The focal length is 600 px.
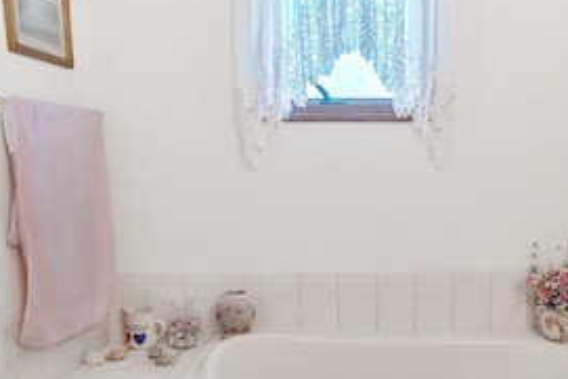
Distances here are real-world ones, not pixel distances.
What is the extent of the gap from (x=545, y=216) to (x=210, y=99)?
1.37m

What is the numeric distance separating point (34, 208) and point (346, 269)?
1123 mm

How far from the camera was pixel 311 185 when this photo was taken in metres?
2.36

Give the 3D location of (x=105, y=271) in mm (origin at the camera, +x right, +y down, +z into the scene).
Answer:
(-619, 300, 2202)

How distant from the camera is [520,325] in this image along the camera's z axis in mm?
2277

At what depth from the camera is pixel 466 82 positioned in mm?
2260

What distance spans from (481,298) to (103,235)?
1.44 m

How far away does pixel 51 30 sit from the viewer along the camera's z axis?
6.96 ft

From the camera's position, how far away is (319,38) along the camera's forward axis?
7.45 feet

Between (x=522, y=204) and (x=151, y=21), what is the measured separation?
5.11 feet

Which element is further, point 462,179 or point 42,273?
point 462,179

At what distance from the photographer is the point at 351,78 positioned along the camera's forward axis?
2.38 meters

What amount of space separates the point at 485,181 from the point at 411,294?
53 centimetres

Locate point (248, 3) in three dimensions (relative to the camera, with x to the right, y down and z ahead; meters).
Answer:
(-0.11, -0.66, 2.30)

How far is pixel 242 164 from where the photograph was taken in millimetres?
2388

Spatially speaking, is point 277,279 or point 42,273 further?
point 277,279

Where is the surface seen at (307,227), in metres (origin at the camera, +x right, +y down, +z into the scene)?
(0.10, 0.16, 2.38)

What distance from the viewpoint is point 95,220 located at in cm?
218

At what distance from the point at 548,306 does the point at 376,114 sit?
0.99 metres

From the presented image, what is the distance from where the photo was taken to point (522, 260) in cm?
227

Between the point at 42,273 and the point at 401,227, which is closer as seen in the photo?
the point at 42,273
